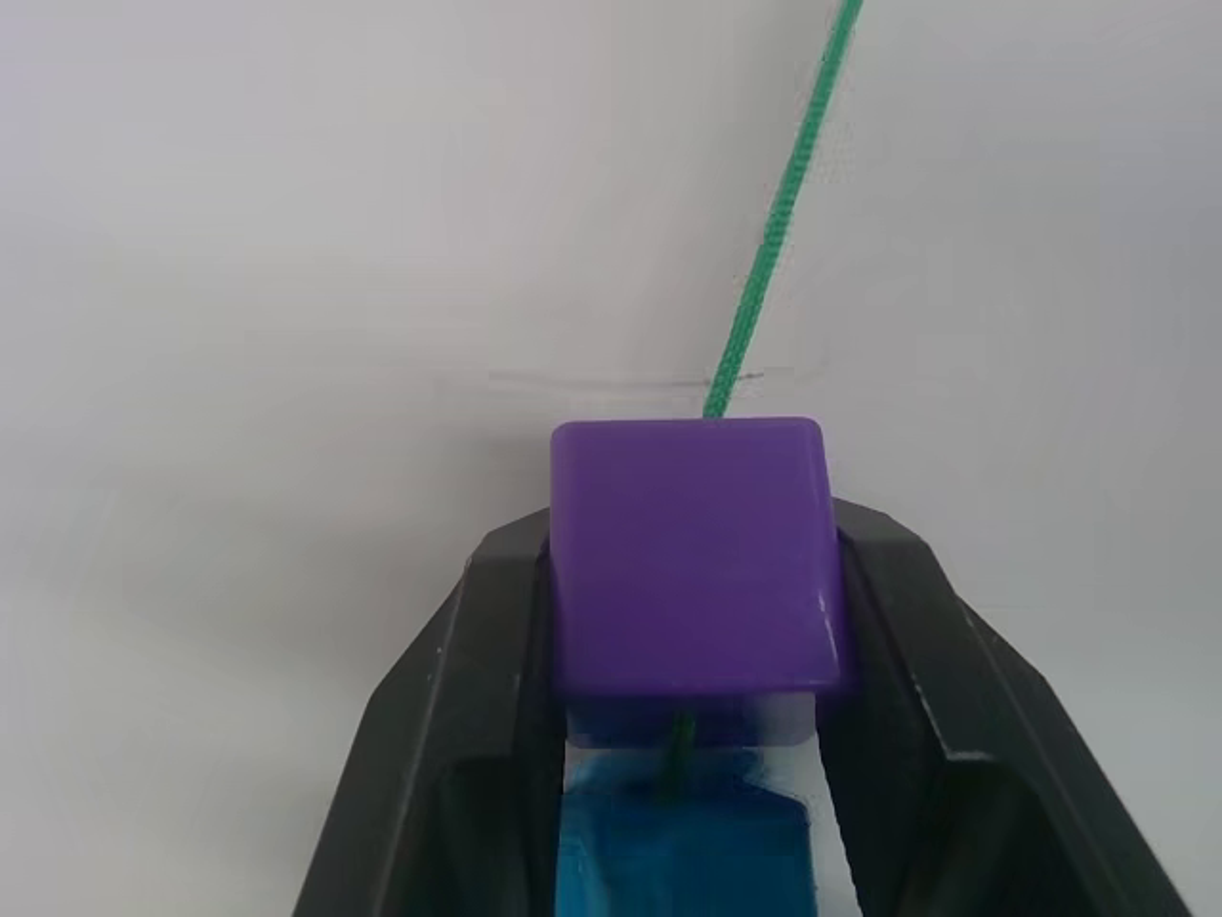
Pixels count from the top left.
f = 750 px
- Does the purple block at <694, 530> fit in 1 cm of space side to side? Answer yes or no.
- no
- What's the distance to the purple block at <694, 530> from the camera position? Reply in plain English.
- 7.3 cm from the camera.
